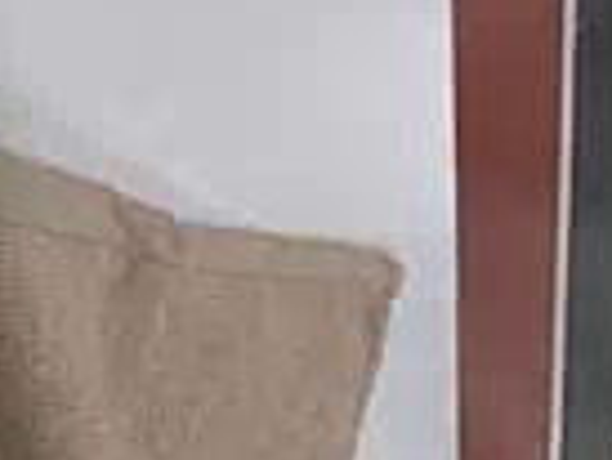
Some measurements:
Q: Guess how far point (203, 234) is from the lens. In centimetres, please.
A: 33.0 centimetres.
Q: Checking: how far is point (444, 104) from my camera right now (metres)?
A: 0.462 metres.
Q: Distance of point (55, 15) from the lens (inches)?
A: 10.4 inches.
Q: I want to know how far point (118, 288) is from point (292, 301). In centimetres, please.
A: 10.2 centimetres.
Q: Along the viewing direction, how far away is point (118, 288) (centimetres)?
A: 29.7 centimetres.
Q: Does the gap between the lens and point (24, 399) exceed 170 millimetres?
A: Yes.
